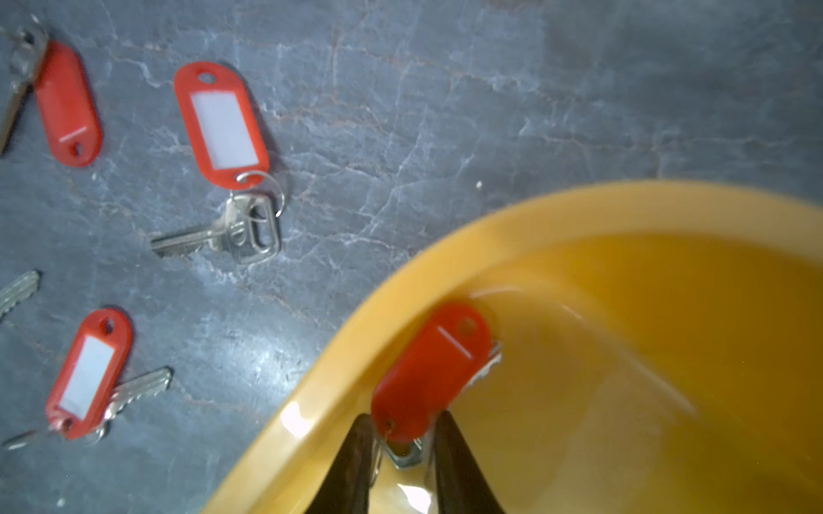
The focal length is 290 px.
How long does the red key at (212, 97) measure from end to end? 4.9 centimetres
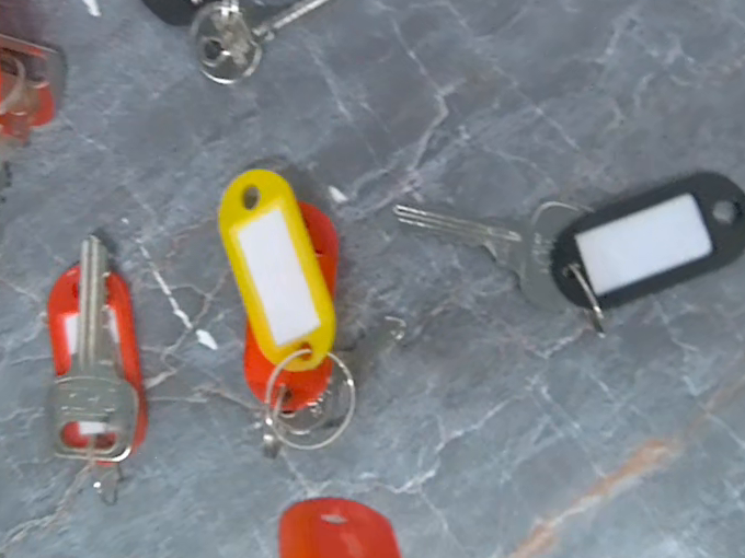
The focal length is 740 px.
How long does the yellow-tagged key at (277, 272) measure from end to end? 4.9 centimetres
